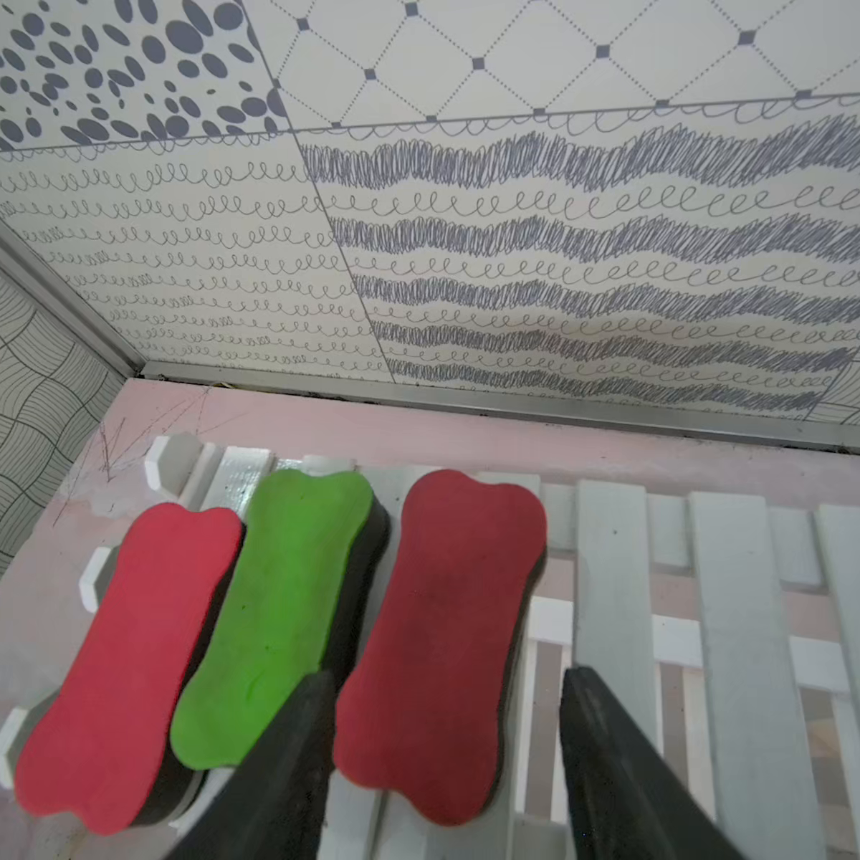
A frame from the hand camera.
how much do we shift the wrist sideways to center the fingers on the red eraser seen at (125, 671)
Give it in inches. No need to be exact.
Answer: 3 inches left
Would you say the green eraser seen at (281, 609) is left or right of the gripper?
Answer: Left
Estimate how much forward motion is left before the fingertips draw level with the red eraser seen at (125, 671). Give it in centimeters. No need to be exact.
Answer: Around 2 centimeters
